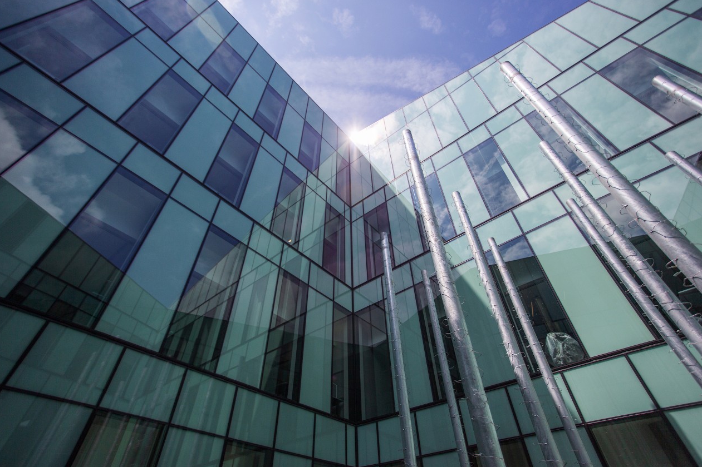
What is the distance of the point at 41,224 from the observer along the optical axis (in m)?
9.25

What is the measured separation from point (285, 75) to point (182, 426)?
76.8 feet

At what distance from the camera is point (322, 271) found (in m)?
19.2

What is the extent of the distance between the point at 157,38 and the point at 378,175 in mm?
16633

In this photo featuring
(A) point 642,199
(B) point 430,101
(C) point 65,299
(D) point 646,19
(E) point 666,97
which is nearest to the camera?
(A) point 642,199

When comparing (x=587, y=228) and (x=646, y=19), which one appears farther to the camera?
(x=646, y=19)

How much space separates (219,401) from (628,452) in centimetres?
1254

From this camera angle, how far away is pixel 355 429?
52.5ft

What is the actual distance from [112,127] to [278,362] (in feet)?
35.5

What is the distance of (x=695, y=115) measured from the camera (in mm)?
13604

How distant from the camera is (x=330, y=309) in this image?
1848 cm

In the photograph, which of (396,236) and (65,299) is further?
(396,236)

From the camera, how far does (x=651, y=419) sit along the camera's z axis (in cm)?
1001

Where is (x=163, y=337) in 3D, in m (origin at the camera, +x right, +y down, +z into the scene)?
(-5.89, 3.29, 10.71)

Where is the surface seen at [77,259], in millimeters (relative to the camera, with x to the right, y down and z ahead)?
(-7737, 731, 9588)

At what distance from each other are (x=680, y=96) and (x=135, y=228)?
16.8 m

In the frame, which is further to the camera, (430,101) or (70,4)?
(430,101)

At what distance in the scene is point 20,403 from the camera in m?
7.55

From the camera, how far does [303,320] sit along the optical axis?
53.1ft

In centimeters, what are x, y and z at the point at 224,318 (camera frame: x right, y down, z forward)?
(-472, 318, 1264)

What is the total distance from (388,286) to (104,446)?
10.7 metres

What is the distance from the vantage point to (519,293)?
47.3 ft

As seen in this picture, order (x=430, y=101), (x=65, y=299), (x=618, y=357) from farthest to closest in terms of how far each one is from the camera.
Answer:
(x=430, y=101), (x=618, y=357), (x=65, y=299)
